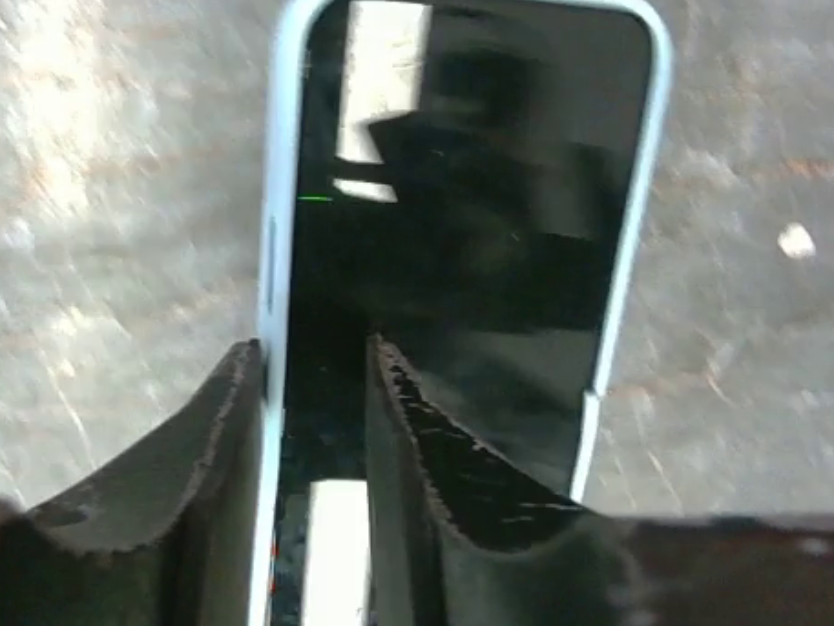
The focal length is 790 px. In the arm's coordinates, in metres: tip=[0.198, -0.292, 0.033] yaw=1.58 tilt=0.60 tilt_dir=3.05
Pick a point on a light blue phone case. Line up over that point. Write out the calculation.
Light blue phone case: at (281, 190)
Spot straight below the gripper: (310, 332)
Offset right in the image ≈ -0.006 m
Offset up in the image ≈ 0.030 m
Image right, in the arm's axes = (cos(yaw), sin(yaw)) = (cos(1.58), sin(1.58)) = (-0.009, 1.000)
Image up, in the arm's axes = (-sin(yaw), cos(yaw)) = (-1.000, -0.009)
Move = offset right * image right + offset up * image up = -0.006 * (-0.009, 1.000) + 0.030 * (-1.000, -0.009) = (-0.030, -0.006) m
Target = tip + move = (0.198, -0.292) + (-0.030, -0.006) = (0.168, -0.298) m
Length of the move = sqrt((-0.030)^2 + (-0.006)^2) = 0.031 m
Lined up to begin with (within 0.02 m)? 0.031 >= 0.02, so no
